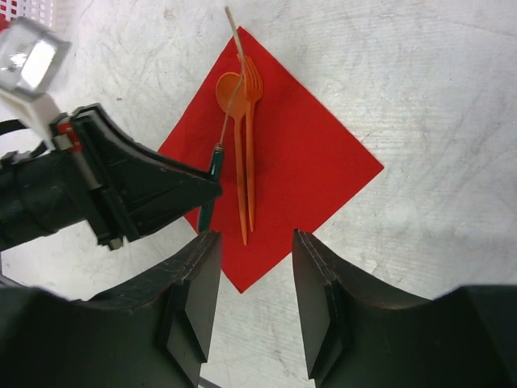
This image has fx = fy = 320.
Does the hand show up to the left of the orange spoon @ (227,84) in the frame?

nope

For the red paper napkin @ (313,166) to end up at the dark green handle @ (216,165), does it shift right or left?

left

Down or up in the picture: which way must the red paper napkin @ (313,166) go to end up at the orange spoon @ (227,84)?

up

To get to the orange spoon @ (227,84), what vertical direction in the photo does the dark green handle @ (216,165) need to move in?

up

